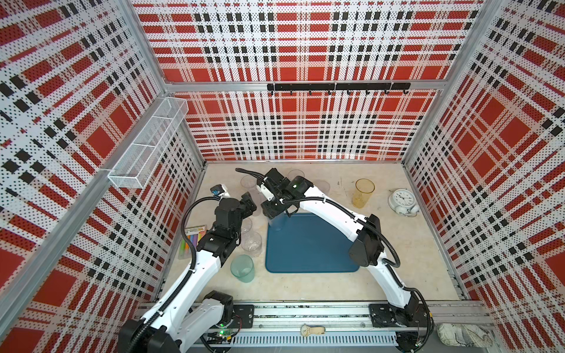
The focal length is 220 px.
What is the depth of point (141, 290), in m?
0.786
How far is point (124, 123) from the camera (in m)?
0.732
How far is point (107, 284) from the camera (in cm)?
65.0
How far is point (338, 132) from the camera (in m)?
1.146
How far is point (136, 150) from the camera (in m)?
0.722
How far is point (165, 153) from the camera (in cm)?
94.4
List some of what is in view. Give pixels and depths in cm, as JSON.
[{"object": "green textured plastic cup", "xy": [242, 269], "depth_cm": 84.9}, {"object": "yellow plastic cup", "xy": [363, 189], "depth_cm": 93.3}, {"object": "teal plastic tray", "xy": [295, 243], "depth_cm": 91.1}, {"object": "white wire mesh basket", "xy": [139, 161], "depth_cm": 71.5}, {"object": "white alarm clock", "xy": [402, 201], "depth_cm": 100.9}, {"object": "black hook rail", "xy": [289, 87], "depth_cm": 89.7}]
